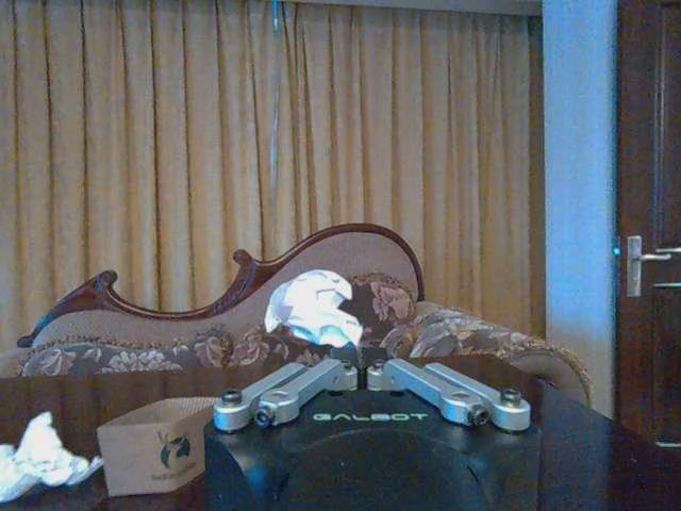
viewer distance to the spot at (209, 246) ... 230 centimeters
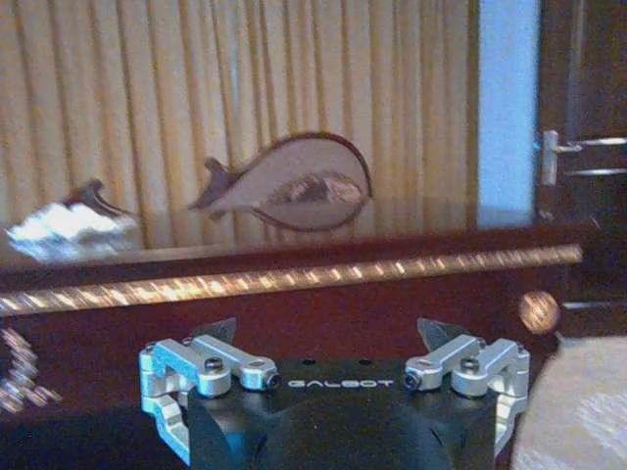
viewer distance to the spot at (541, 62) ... 170 centimeters
